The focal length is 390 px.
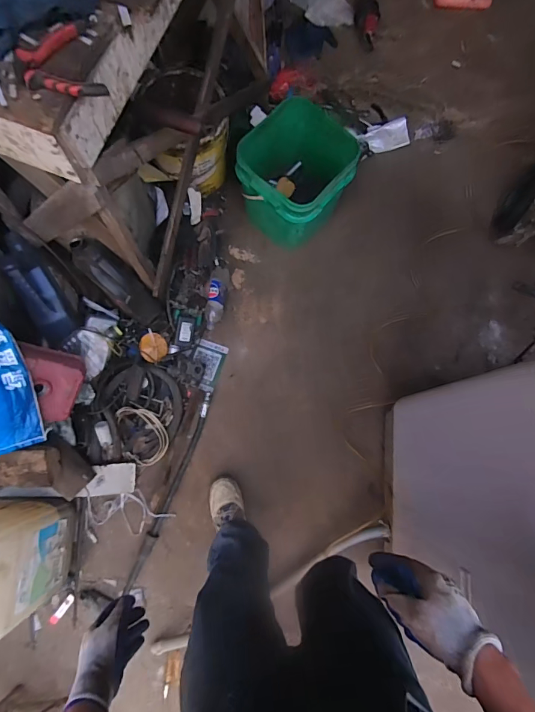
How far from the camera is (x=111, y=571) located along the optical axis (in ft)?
4.090

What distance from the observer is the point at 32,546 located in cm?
98.8

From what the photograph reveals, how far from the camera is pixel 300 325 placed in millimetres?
1383

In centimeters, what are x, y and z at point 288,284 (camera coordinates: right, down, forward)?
(7.4, -25.5, 140.1)

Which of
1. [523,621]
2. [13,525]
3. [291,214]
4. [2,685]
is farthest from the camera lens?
[2,685]

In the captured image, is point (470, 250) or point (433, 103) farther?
point (433, 103)

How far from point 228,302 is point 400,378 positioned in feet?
2.132

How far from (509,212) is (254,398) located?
3.808ft

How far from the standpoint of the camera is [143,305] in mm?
1215

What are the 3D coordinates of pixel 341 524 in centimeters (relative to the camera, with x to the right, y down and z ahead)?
(23.6, 53.6, 124.6)

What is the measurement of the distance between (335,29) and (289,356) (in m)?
1.382

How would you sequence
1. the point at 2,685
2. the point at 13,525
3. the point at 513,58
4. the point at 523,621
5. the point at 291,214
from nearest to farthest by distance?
the point at 523,621 < the point at 13,525 < the point at 291,214 < the point at 2,685 < the point at 513,58

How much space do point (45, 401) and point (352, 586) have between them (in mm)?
866

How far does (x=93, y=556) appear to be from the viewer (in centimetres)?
123.4

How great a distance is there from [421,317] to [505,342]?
1.103ft

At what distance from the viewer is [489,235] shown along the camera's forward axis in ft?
4.692

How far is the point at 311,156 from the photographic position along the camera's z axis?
136.9 cm

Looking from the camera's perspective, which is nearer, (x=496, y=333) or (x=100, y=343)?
(x=100, y=343)

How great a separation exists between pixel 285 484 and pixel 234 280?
72.9 cm

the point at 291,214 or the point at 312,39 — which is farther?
the point at 312,39

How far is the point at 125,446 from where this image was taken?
4.052ft

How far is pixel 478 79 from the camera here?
61.65 inches

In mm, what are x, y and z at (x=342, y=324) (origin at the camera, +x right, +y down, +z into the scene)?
(264, -111, 1383)
